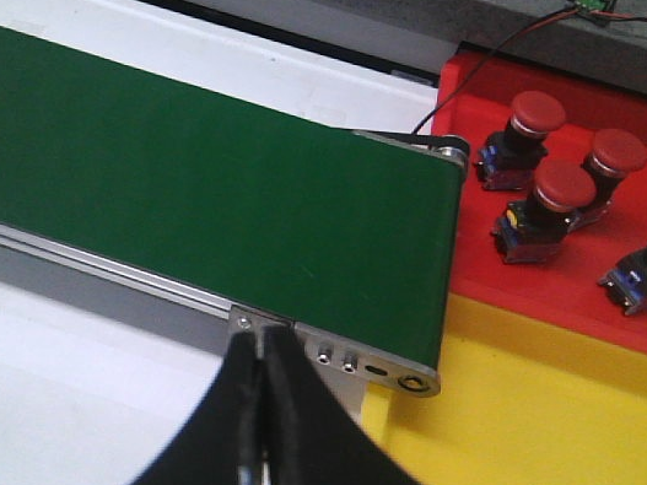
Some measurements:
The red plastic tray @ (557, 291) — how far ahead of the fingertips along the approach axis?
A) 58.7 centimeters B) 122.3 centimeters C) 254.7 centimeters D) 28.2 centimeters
D
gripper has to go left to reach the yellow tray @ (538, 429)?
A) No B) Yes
A
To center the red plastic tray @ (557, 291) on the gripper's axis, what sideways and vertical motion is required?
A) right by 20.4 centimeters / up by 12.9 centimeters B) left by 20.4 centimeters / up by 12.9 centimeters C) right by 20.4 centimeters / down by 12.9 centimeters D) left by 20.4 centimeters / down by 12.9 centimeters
C
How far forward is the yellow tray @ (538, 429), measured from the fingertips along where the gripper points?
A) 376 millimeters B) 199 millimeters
B
